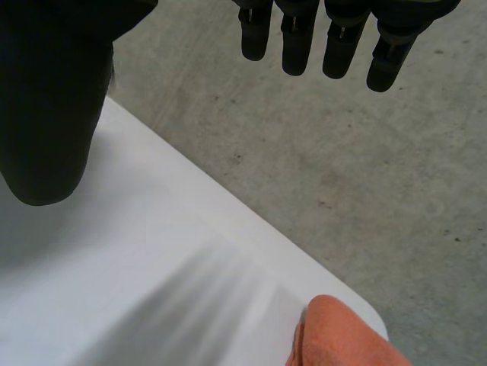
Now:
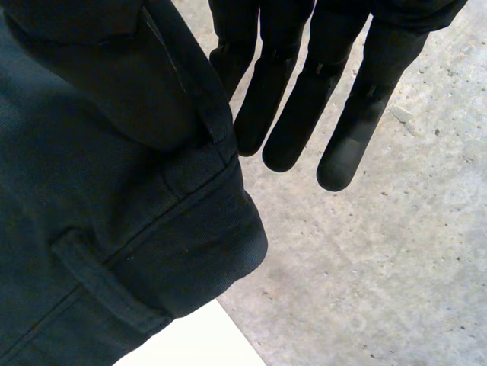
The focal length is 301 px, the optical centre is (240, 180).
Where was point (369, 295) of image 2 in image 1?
[441, 174]
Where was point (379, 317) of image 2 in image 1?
[458, 195]
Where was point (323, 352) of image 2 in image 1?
[399, 250]
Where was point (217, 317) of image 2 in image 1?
[276, 239]
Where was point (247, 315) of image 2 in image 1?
[307, 232]
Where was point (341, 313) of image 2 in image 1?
[412, 202]
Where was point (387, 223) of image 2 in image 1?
[448, 85]
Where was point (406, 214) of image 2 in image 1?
[471, 67]
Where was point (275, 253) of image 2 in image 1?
[324, 156]
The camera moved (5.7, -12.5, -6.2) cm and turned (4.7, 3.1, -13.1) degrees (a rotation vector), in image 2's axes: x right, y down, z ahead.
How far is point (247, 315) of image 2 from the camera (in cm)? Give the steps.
Match in image 1: (307, 232)
Lens distortion: small
Corrected for the turn = (307, 232) rotated by (-4.7, -3.1, 13.1) degrees = (275, 269)
Disparity in y = 269 − 315 = -46 px
Pixels from centre = 269 − 180 = 89 px
Depth = (focal length × move down − pixels from centre × move ahead) / disparity = (301 × (-12.5) − 89 × (-6.2)) / (-46) = (-3762.5 − (-551.8)) / (-46) = -3210.7 / (-46) = 69.8 cm
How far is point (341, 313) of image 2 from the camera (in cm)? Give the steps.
Match in image 1: (412, 202)
Lens distortion: small
Corrected for the turn = (412, 202) rotated by (-4.7, -3.1, 13.1) degrees = (381, 262)
Disparity in y = 262 − 313 = -51 px
Pixels from centre = 262 − 180 = 82 px
Depth = (focal length × move down − pixels from centre × move ahead) / disparity = (301 × (-12.5) − 82 × (-6.2)) / (-51) = (-3762.5 − (-508.4)) / (-51) = -3254.1 / (-51) = 63.8 cm
